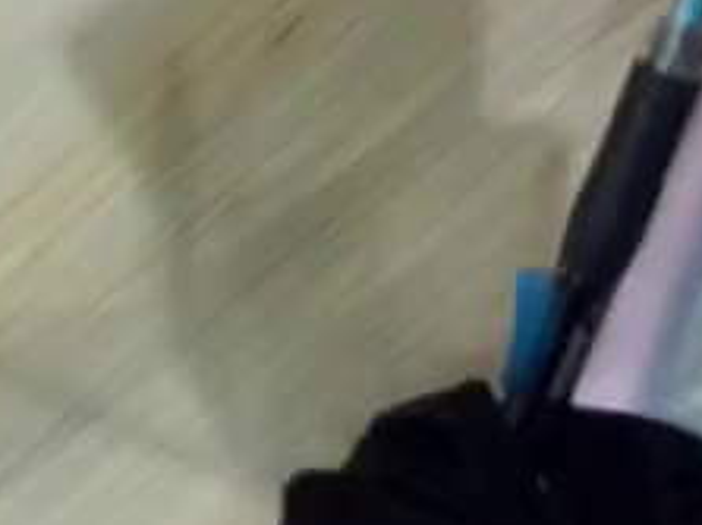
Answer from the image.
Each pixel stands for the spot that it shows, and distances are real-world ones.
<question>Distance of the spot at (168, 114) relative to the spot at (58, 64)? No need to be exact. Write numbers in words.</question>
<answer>thirty-three millimetres</answer>
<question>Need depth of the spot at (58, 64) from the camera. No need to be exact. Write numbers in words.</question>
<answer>three hundred fourteen millimetres</answer>
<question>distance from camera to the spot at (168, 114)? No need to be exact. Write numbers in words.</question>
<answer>three hundred twenty-one millimetres</answer>
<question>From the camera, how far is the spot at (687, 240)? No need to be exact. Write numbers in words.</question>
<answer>three hundred nine millimetres</answer>
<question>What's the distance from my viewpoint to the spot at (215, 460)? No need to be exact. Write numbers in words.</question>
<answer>three hundred forty-eight millimetres</answer>
